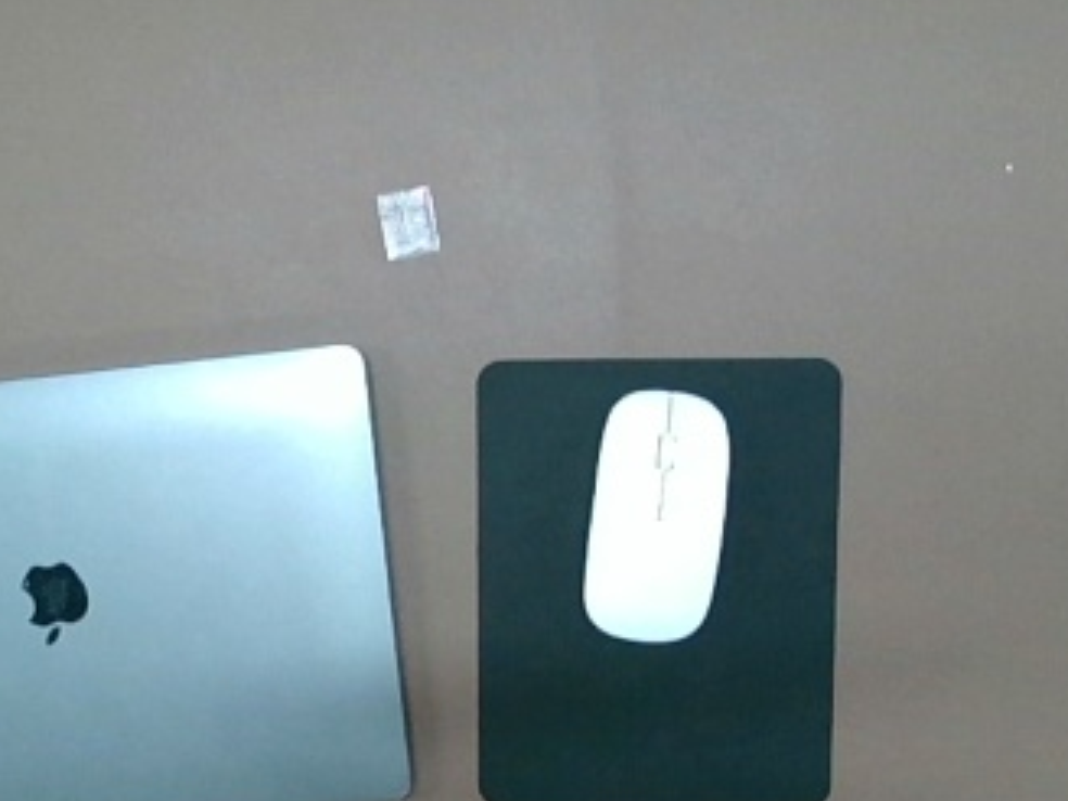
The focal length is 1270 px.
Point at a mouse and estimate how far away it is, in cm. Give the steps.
Location: (659, 490)
Edges: (641, 643), (672, 391)
Apparent size = √((672 - 641)² + (643 - 391)²) = 254 px
Physical size ≈ 11.6 cm
Depth = focal length × physical size / apparent size = 1270 × 11.6 / 254 = 58.0 cm
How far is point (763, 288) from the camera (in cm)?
56.1
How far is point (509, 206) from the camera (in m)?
0.562
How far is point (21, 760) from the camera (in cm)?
59.1
